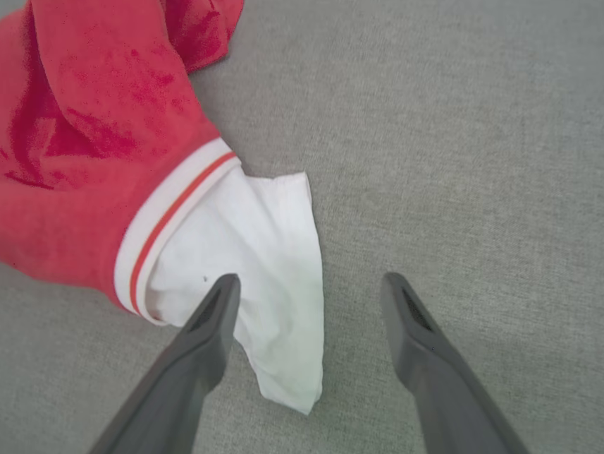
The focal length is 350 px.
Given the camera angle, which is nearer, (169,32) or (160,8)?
(160,8)

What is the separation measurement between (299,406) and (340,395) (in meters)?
0.022

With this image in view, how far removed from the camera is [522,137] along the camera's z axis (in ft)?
0.650

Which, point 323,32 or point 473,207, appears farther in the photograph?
point 323,32

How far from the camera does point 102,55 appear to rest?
0.192m

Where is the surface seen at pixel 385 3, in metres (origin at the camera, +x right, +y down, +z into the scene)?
(0.062, -0.165, 0.254)

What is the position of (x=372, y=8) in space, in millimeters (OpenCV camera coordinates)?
(52, -160, 252)

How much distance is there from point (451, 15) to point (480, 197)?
0.143 meters

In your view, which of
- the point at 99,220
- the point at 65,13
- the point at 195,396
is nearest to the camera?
the point at 195,396

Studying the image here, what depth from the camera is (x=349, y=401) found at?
16.9 centimetres

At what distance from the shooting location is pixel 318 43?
0.243 metres

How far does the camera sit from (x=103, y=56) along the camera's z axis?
192 millimetres

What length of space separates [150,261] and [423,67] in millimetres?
200

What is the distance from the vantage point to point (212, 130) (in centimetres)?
19.0

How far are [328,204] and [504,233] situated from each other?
0.093 metres

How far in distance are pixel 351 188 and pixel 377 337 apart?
8.1 cm

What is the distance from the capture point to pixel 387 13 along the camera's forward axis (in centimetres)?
24.9

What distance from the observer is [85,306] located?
0.205m

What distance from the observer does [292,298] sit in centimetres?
17.3

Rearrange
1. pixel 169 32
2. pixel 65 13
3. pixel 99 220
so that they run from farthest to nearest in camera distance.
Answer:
pixel 169 32 > pixel 65 13 > pixel 99 220

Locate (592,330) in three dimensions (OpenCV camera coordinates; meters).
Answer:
(0.137, 0.049, 0.162)

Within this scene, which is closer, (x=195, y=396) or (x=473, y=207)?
(x=195, y=396)

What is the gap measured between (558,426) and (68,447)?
249 mm
